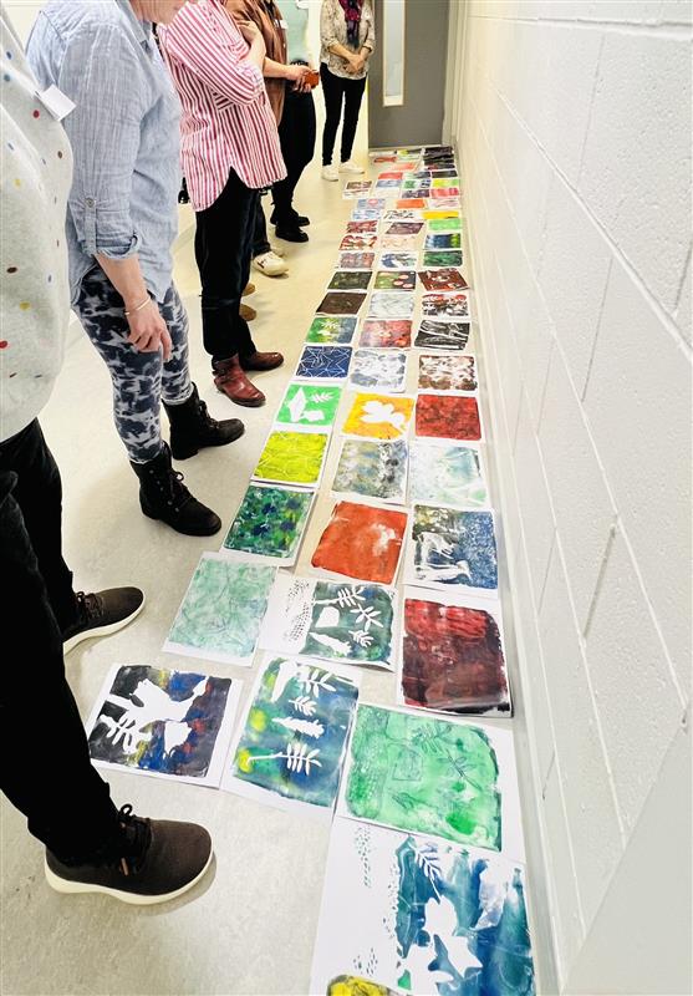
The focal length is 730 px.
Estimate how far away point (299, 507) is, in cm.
197.6
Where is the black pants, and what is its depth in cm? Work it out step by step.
Pixel: (225, 267)
Endpoints: (223, 359), (230, 172)
Apparent span = √((230 - 223)² + (359 - 172)²) = 187 px
Real span ≈ 55.9 cm
Distance = focal length × real span / apparent span = 730 × 55.9 / 187 = 218.2 cm
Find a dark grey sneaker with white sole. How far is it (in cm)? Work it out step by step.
Pixel: (141, 863)
Endpoints: (47, 882), (210, 847)
Apparent span = √((210 - 47)² + (882 - 847)²) = 167 px
Real span ≈ 28.3 cm
Distance = focal length × real span / apparent span = 730 × 28.3 / 167 = 123.7 cm
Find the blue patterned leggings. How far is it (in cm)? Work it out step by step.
Pixel: (134, 364)
Endpoints: (100, 267), (159, 451)
Apparent span = √((159 - 100)² + (451 - 267)²) = 193 px
Real span ≈ 44.5 cm
Distance = focal length × real span / apparent span = 730 × 44.5 / 193 = 168.3 cm
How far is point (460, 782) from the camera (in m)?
1.357
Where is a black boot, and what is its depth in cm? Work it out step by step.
Pixel: (172, 498)
Endpoints: (139, 463), (208, 535)
Apparent span = √((208 - 139)² + (535 - 463)²) = 100 px
Real span ≈ 26.1 cm
Distance = focal length × real span / apparent span = 730 × 26.1 / 100 = 190.5 cm
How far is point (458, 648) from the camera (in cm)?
158.5
